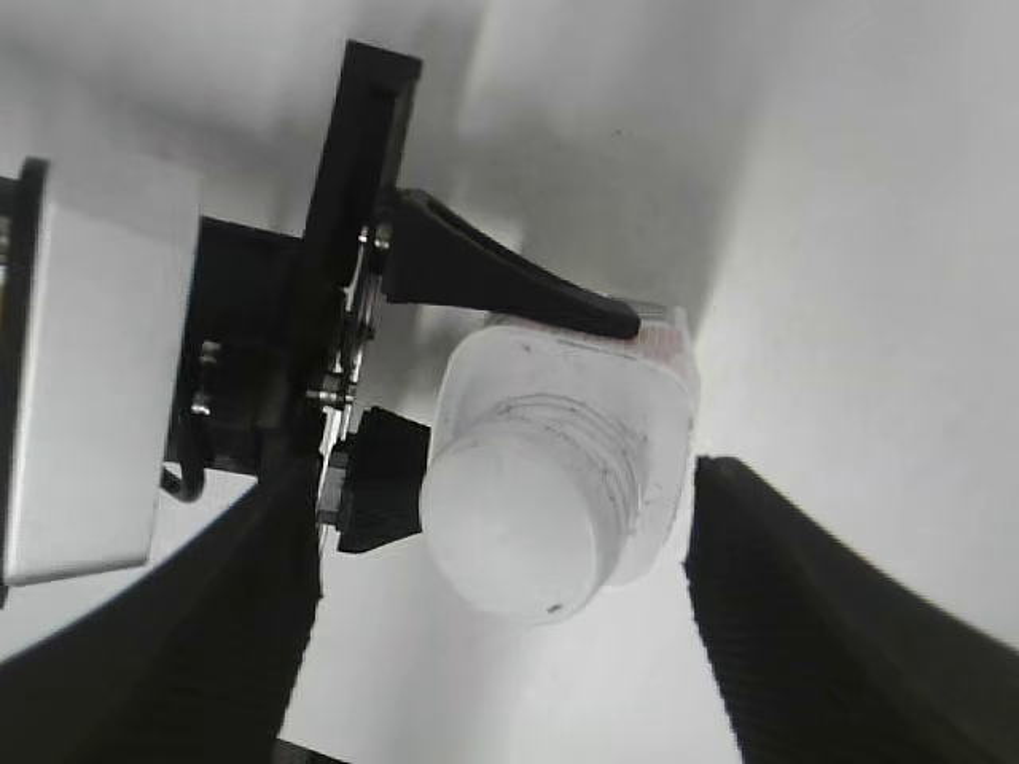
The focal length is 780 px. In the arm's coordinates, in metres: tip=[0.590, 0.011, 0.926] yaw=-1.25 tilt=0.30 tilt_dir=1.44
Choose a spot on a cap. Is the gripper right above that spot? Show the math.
Cap: pixel (519, 518)
Going straight down, the gripper lands at: (540, 450)
Error right in the image ≈ -0.003 m
Error up in the image ≈ -0.012 m
Image right, in the arm's axes = (cos(yaw), sin(yaw)) = (cos(-1.25), sin(-1.25)) = (0.315, -0.949)
Image up, in the arm's axes = (-sin(yaw), cos(yaw)) = (0.949, 0.315)
Move = error right * image right + error up * image up = -0.003 * (0.315, -0.949) + (-0.012) * (0.949, 0.315) = (-0.012, -0.001) m
Target = tip + move = (0.590, 0.011) + (-0.012, -0.001) = (0.578, 0.010) m
Distance to move = sqrt((-0.012)^2 + (-0.001)^2) = 0.012 m
Lined up (within 0.02 m)? 0.012 < 0.02, so yes
